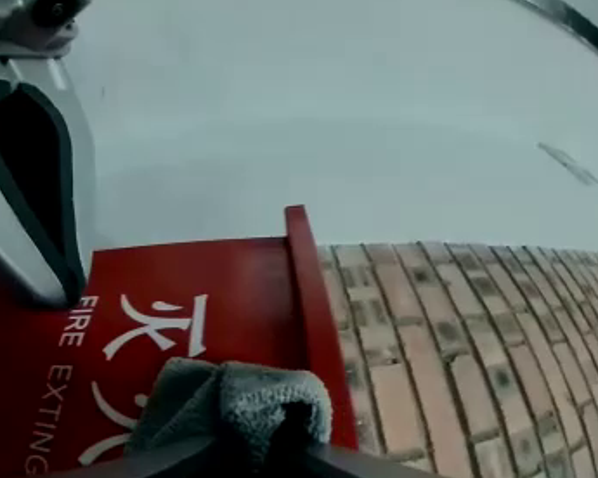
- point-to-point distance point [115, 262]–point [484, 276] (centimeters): 57.3
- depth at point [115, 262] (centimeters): 17.0
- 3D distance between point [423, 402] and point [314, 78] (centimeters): 53.9
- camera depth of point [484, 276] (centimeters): 45.9
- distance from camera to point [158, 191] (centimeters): 40.2
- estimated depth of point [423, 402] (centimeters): 27.9
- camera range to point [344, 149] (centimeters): 44.9
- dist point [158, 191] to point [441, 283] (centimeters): 50.2
